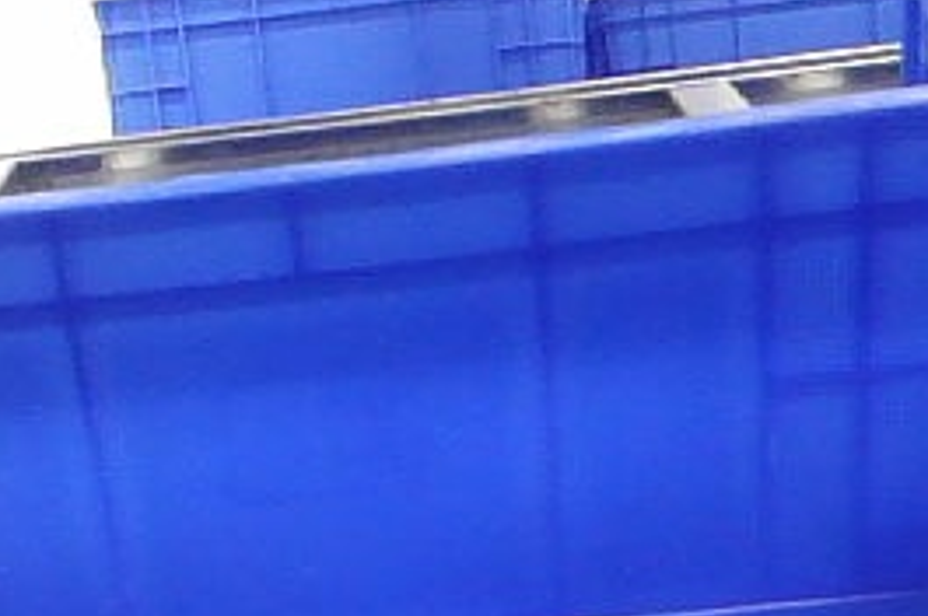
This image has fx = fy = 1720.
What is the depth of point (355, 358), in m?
0.51
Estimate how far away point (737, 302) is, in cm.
50.5
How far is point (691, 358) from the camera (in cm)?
51.2
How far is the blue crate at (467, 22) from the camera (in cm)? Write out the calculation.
Real size ≈ 43.2 cm
Opposite edges: (106, 68), (583, 11)
Size in pixels = √((583 - 106)² + (68 - 11)²) = 480 px
Depth = focal length × real size / size in pixels = 1720 × 43.2 / 480 = 154.8 cm
